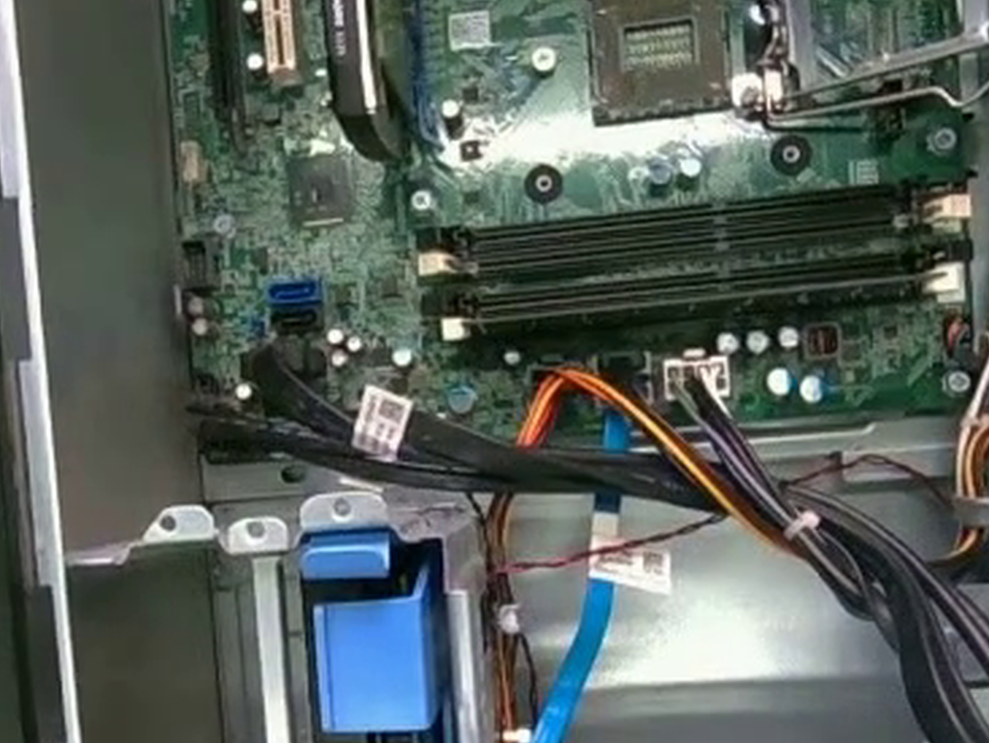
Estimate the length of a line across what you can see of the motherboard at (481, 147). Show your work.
Actual span ≈ 24.8 cm
Opposite edges: (176, 147), (968, 147)
Span in the image = 968 - 176 = 792 px
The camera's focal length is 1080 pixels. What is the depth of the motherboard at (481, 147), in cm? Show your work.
Distance from the camera = focal length × actual span / span in the image = 1080 × 24.8 / 792 = 33.8 cm
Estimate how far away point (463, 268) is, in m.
0.336
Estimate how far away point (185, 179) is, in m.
0.358
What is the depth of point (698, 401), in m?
0.301
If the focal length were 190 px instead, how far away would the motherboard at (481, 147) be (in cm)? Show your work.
Distance from the camera = focal length × actual span / span in the image = 190 × 24.8 / 792 = 5.9 cm
